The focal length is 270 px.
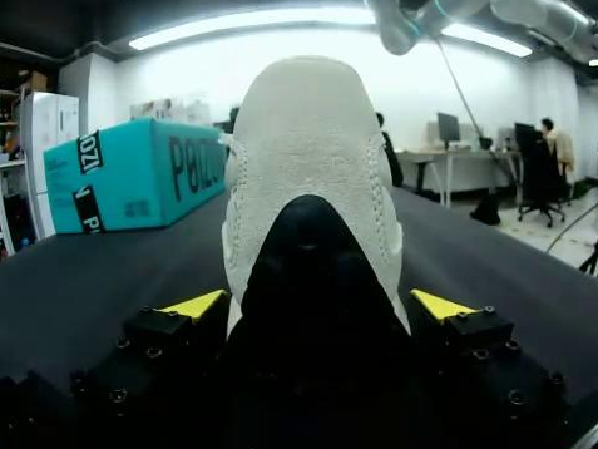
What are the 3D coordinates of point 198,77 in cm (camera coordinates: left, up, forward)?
(135.9, 188.8, 291.0)

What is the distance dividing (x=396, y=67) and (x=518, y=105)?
2.44 meters

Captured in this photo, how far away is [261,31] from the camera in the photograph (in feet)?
9.12

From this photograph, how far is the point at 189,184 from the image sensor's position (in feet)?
1.45

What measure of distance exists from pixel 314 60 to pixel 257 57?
3523 mm

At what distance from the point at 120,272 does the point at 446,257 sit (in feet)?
0.95

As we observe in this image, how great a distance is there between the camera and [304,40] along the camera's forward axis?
282.8 centimetres

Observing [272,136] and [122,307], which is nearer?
[272,136]

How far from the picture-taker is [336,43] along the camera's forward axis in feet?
9.32

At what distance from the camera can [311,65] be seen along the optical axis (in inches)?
2.95

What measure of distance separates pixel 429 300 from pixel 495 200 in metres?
3.04

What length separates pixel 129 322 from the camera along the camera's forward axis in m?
0.07

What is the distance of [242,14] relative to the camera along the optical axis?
2245 millimetres

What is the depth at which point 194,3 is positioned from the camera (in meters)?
2.19

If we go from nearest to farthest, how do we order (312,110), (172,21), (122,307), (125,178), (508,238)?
1. (312,110)
2. (122,307)
3. (508,238)
4. (125,178)
5. (172,21)

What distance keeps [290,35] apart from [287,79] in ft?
11.90

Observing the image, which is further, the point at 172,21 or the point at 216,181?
the point at 172,21

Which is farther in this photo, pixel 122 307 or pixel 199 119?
pixel 199 119

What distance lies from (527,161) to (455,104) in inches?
52.60

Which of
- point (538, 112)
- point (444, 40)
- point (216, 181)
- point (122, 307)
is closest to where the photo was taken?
point (122, 307)

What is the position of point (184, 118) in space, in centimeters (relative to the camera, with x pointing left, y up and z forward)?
(137.4, 121.6, 275.1)

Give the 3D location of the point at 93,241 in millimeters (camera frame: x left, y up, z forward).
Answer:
(306, -32, 306)

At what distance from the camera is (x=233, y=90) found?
9.758ft
